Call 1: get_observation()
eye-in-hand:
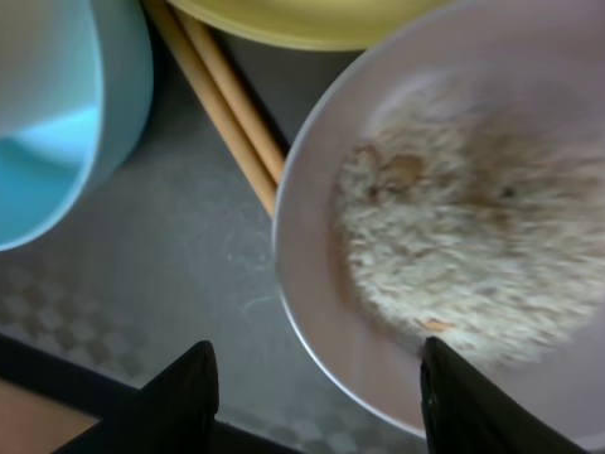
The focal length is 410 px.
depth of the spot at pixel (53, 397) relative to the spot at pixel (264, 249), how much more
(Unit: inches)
2.1
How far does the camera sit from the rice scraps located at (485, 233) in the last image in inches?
5.7
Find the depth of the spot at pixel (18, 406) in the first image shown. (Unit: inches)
8.8
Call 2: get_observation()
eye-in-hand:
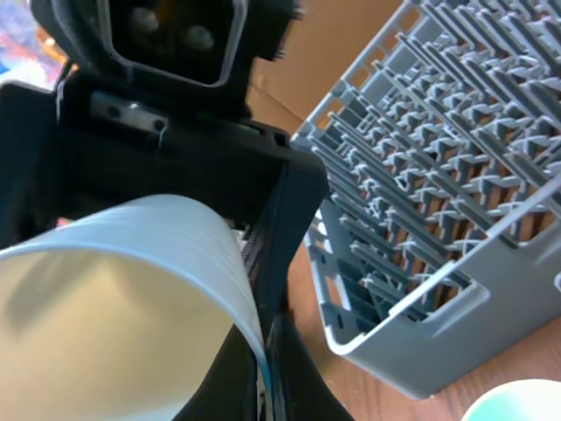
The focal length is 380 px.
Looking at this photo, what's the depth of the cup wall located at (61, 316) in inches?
4.1
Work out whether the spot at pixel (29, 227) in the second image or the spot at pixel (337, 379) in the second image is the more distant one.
spot at pixel (337, 379) in the second image
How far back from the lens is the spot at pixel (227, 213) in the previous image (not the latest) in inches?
6.4
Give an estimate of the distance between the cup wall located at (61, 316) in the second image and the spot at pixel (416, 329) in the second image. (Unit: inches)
11.2
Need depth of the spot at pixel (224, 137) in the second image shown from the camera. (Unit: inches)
5.9
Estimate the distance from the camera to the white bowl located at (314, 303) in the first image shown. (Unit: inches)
6.0
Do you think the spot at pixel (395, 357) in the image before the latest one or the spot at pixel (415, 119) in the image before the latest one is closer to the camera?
spot at pixel (415, 119) in the image before the latest one
